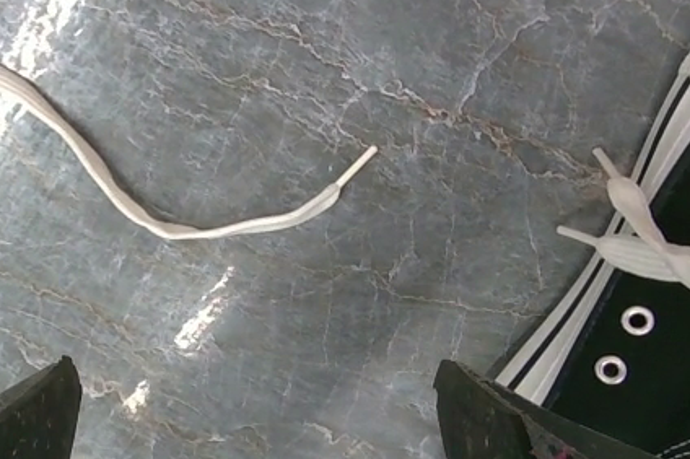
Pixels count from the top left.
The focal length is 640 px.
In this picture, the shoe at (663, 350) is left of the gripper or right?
right
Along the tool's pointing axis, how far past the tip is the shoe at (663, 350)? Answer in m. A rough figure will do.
Close to 0.03 m.
